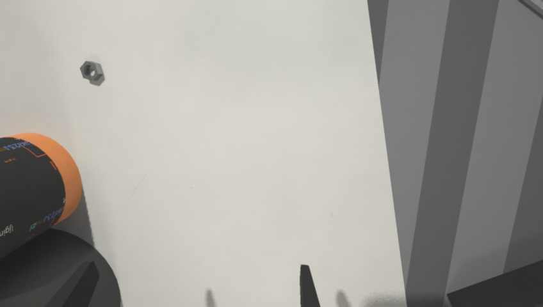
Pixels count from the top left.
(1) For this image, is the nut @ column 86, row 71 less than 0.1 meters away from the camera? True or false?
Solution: false
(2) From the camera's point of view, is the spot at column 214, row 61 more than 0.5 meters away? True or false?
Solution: false
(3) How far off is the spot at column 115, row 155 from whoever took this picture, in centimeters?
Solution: approx. 21.2 centimeters
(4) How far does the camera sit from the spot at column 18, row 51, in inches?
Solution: approx. 8.0 inches
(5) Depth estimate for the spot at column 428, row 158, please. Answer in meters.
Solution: approx. 0.192 meters
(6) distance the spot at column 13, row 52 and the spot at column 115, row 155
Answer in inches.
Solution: approx. 3.2 inches
